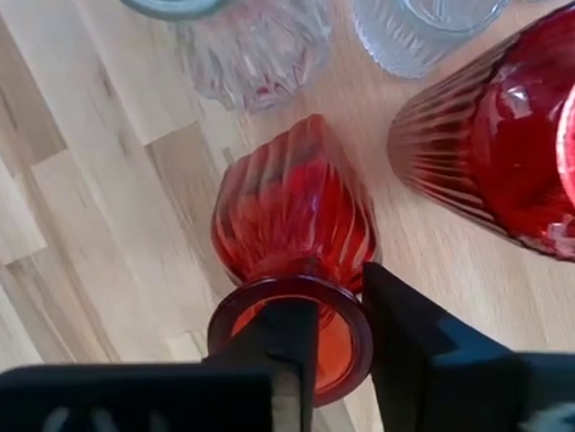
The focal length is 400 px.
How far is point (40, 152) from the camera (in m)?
0.245
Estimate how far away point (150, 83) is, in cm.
23.4
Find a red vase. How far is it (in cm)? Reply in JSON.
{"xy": [536, 141], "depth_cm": 6.7}
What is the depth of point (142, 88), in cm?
23.5
